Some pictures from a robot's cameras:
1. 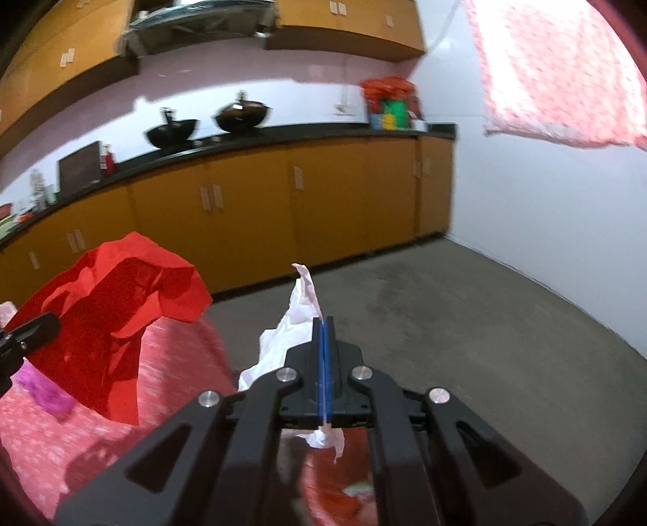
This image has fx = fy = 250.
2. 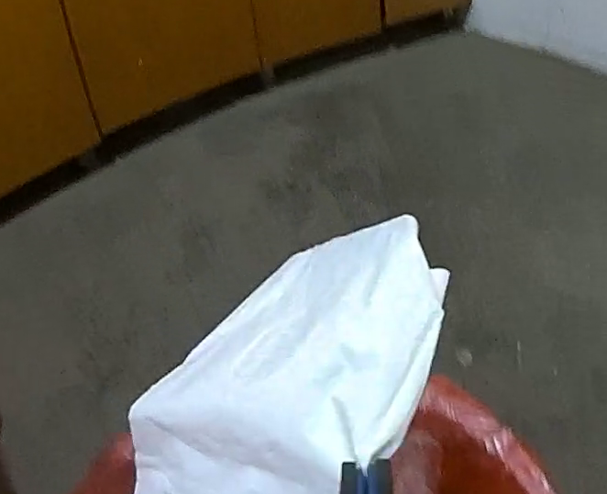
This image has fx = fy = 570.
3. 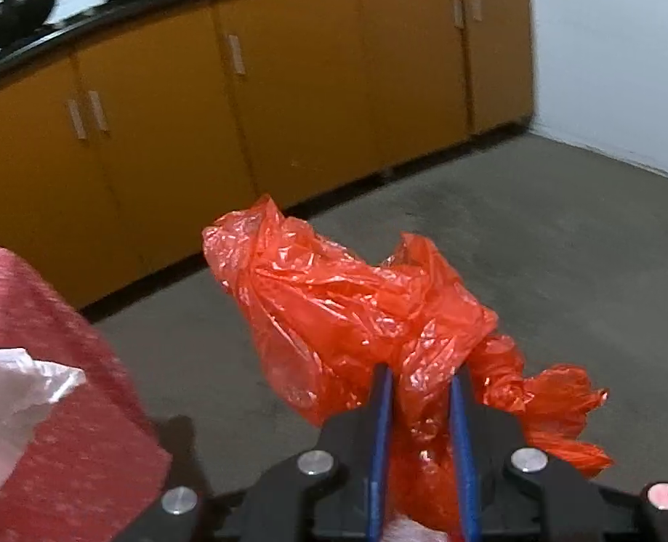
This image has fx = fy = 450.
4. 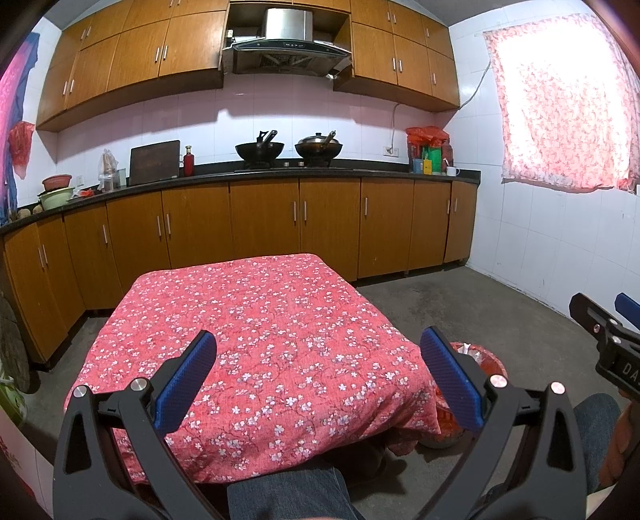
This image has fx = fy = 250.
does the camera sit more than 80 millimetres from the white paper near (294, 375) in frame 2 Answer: Yes.
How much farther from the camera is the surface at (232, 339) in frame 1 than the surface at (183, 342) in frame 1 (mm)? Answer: 612
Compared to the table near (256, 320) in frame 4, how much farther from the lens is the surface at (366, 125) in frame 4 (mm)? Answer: 1467
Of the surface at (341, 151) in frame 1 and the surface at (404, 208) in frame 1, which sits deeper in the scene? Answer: surface at (404, 208) in frame 1
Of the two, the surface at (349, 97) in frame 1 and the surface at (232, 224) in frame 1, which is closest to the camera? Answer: surface at (232, 224) in frame 1
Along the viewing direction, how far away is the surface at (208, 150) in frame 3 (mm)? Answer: 1146
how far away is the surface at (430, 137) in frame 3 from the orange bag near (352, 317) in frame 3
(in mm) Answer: 1450
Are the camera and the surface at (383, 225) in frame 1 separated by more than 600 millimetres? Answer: Yes.
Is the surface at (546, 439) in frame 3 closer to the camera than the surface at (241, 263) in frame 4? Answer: Yes.
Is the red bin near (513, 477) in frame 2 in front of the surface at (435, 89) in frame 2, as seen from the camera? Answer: Yes.
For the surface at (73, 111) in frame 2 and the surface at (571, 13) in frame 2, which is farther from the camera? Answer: surface at (571, 13) in frame 2
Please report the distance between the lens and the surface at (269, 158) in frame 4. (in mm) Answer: 1446
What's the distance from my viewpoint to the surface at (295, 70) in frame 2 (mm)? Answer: 1467
